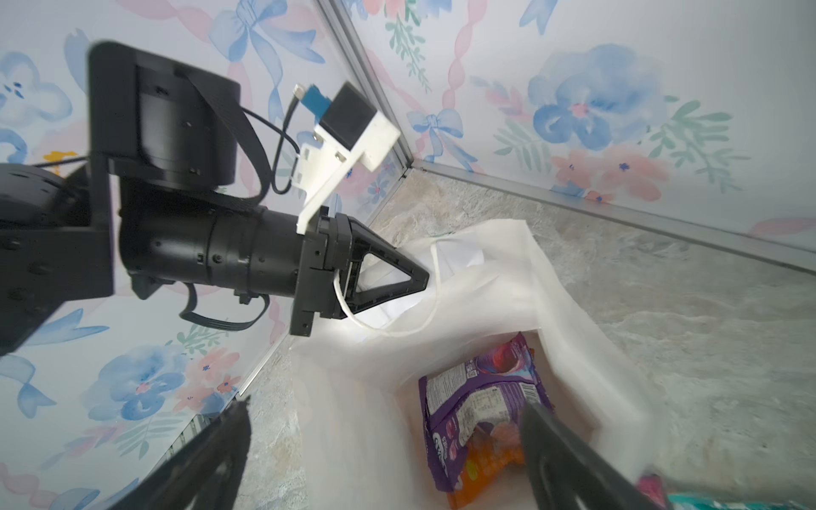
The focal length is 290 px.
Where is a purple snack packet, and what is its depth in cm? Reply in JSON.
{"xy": [477, 394], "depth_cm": 31.2}
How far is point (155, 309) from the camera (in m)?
0.486
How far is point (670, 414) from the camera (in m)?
0.302
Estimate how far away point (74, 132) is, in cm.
35.9
